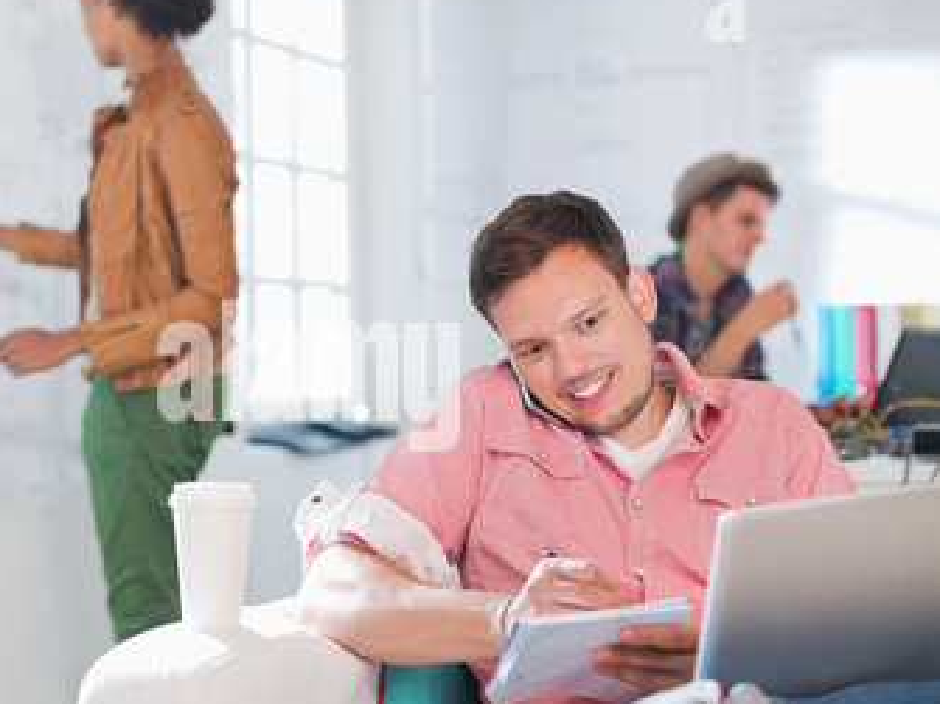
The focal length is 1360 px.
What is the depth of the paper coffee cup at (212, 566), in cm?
147.5
